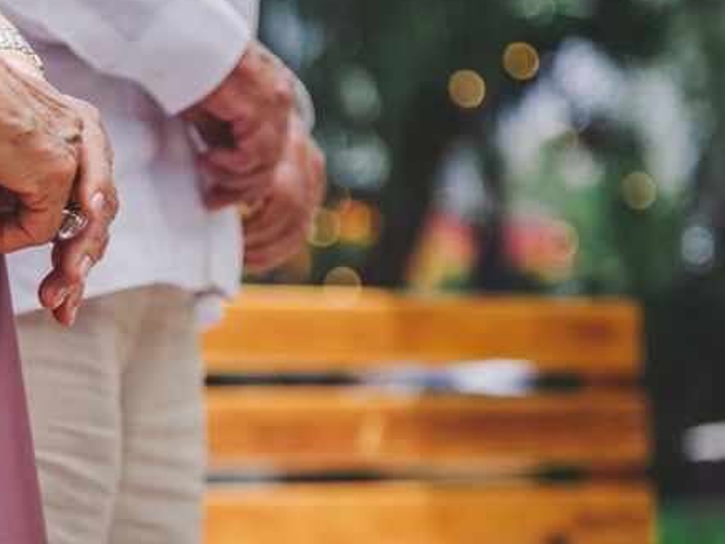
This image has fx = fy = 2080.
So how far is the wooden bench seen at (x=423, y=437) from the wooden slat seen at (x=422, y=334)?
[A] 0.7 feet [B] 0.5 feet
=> B
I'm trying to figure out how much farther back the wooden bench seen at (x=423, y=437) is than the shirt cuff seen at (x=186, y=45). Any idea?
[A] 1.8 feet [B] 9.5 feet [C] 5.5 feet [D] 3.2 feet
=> C
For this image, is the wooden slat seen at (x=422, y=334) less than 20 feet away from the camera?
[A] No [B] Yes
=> B
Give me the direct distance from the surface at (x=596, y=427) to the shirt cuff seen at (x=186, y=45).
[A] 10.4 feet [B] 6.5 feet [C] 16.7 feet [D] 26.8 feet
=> B
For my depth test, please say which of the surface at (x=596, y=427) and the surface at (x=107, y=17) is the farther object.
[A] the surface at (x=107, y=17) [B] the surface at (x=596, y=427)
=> B
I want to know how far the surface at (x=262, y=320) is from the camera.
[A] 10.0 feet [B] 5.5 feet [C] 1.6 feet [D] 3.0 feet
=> A
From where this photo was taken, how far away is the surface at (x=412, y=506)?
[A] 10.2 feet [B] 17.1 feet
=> A
